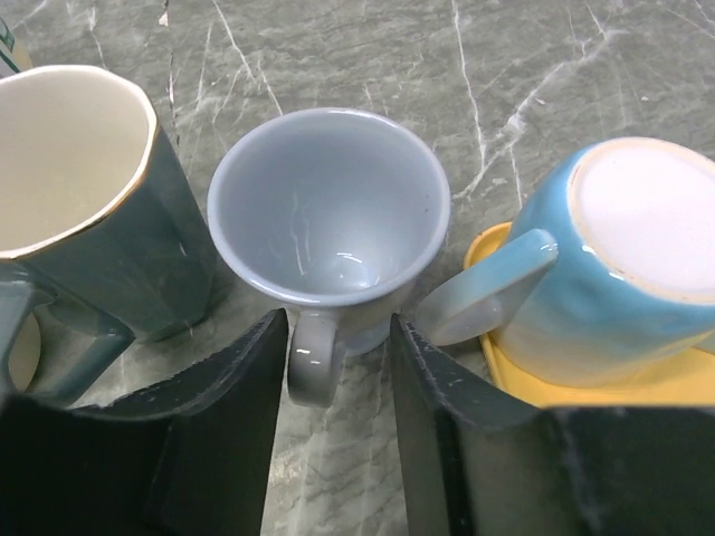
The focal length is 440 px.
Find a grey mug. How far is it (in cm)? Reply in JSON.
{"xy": [105, 240], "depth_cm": 13.6}
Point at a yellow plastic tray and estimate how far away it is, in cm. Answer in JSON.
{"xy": [682, 380], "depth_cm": 21.6}
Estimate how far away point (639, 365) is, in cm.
17.9
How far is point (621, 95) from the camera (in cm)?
31.5
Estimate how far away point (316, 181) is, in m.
0.184
